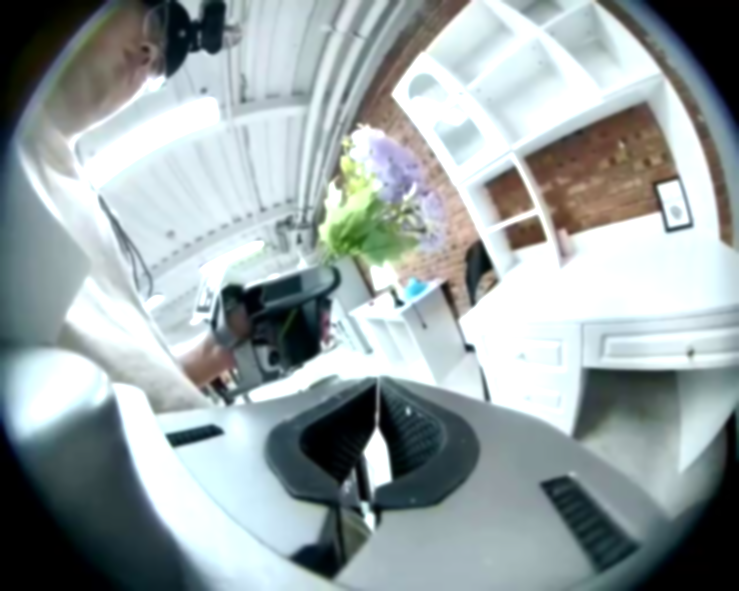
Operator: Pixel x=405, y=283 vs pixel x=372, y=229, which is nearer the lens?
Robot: Pixel x=372, y=229
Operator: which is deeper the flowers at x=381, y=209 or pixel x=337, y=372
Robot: Pixel x=337, y=372
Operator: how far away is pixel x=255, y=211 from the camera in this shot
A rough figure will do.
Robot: 95 inches
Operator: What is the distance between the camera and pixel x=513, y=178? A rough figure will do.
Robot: 27 inches
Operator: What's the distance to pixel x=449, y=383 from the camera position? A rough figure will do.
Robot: 50 inches
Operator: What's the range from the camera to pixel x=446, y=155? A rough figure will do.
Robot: 25 inches
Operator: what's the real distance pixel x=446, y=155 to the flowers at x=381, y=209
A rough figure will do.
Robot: 32 inches
